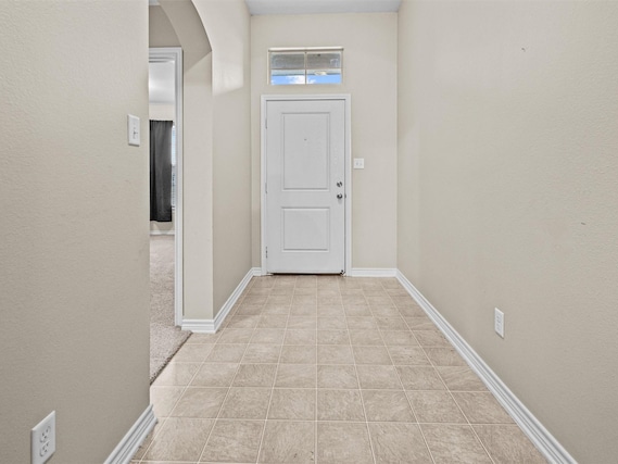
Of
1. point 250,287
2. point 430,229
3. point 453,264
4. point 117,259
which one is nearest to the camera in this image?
point 117,259

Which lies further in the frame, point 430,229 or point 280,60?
point 280,60

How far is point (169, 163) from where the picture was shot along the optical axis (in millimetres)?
7678

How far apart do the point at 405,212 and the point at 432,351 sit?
1738 millimetres

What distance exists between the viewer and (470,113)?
6.81 ft

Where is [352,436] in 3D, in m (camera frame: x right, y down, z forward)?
(0.17, 0.79, 1.47)

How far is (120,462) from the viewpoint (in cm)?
127

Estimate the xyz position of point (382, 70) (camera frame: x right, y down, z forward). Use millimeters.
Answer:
(784, -1722, 4076)

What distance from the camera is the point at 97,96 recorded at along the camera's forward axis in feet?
3.70

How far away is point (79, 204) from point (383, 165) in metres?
3.45

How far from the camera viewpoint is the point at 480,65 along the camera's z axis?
76.6 inches

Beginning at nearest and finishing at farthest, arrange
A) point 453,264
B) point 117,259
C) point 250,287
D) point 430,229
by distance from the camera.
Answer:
point 117,259 < point 453,264 < point 430,229 < point 250,287

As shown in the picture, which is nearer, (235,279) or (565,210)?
(565,210)

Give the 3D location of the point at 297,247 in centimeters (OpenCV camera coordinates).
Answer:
(-13, 17, 421)

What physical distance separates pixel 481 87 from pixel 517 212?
2.42 ft

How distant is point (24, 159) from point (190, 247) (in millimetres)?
1764

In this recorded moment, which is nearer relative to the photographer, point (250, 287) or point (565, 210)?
point (565, 210)

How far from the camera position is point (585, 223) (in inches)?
46.1

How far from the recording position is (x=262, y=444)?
1.42 metres

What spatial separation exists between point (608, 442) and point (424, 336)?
55.8 inches

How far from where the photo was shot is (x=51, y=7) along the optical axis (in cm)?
94

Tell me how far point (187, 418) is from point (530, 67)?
6.42 ft

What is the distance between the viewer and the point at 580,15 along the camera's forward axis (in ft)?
3.92
